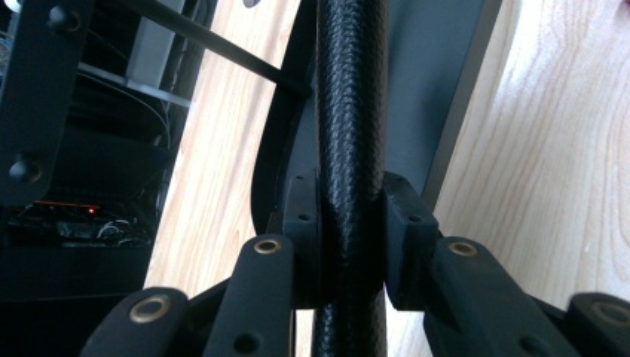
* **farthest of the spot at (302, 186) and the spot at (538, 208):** the spot at (538, 208)
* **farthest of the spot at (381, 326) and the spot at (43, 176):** the spot at (43, 176)
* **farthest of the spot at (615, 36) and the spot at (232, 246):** the spot at (232, 246)
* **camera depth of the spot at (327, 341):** 3.5 inches
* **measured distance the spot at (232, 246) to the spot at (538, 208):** 10.8 inches
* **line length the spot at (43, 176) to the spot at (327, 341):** 6.7 inches
